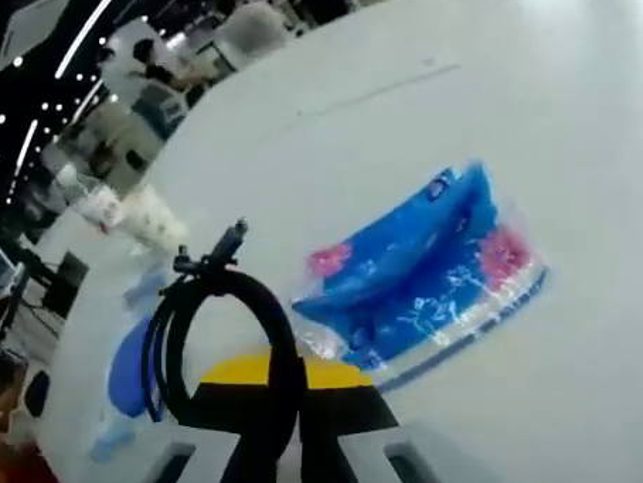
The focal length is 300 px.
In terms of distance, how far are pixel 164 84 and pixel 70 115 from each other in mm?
2876

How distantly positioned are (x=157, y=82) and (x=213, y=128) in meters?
2.40

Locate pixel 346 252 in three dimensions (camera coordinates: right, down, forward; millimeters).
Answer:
(17, 8, 205)

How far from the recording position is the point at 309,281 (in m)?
0.22

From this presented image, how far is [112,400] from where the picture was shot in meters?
0.21

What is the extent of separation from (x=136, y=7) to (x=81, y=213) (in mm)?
5240

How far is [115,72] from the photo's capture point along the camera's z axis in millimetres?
2428

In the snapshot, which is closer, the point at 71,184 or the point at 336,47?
the point at 71,184

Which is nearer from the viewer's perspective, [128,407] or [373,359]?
[373,359]

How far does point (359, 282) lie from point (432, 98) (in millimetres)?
223

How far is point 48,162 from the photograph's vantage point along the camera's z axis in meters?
3.26

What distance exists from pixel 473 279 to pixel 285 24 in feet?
8.10

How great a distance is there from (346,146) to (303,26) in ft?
8.03

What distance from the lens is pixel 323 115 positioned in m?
0.36

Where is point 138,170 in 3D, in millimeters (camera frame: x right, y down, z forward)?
(-2888, -1106, 4029)

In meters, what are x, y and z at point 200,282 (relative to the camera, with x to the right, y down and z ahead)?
(-0.060, 0.021, 0.142)

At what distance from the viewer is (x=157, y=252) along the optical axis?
0.37m

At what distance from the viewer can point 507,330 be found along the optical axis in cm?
13.1

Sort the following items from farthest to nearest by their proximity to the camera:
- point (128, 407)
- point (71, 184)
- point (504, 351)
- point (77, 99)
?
point (77, 99) → point (71, 184) → point (128, 407) → point (504, 351)

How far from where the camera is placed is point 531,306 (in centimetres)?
13.0

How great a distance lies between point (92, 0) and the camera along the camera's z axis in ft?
6.86

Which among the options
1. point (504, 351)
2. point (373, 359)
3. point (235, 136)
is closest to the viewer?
point (504, 351)

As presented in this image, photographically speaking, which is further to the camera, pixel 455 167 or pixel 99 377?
pixel 99 377
